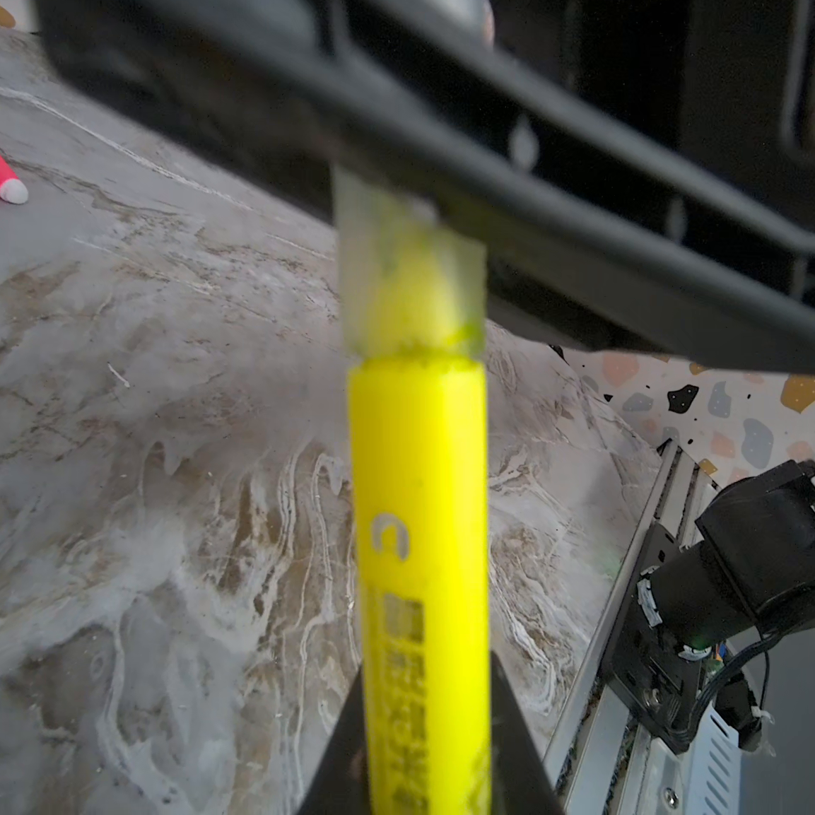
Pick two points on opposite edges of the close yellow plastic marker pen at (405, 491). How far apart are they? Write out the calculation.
True span ≈ 1.5 cm
Edges: (353, 495), (485, 486)
Span in the image = √((485 − 353)² + (495 − 486)²) = 132 px
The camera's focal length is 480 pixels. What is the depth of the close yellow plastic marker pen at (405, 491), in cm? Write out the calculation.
Depth = focal length × true span / span in the image = 480 × 1.5 / 132 = 5.5 cm
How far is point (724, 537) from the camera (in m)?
0.325
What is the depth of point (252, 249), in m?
0.420
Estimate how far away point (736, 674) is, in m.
0.404
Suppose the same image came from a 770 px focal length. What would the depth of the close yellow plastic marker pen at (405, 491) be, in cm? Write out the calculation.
Depth = focal length × true span / span in the image = 770 × 1.5 / 132 = 8.8 cm
